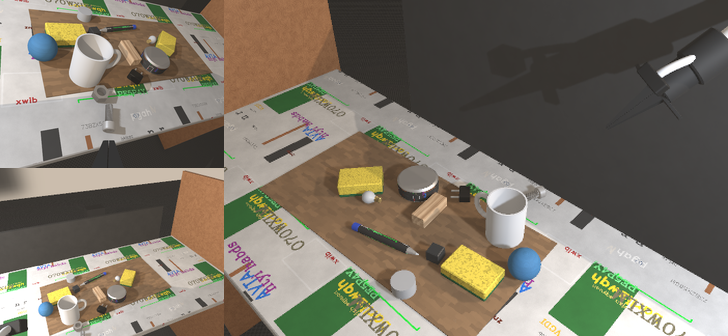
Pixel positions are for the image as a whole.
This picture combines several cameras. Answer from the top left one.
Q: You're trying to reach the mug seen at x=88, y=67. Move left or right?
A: left
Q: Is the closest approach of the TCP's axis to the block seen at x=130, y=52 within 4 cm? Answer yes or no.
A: no
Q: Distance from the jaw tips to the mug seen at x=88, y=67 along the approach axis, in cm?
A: 19.8 cm
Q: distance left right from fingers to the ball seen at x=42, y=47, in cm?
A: left: 13.0 cm
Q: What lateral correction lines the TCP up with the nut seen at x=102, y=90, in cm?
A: left: 1.9 cm
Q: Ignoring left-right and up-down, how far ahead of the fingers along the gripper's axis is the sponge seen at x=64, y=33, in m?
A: 0.302 m
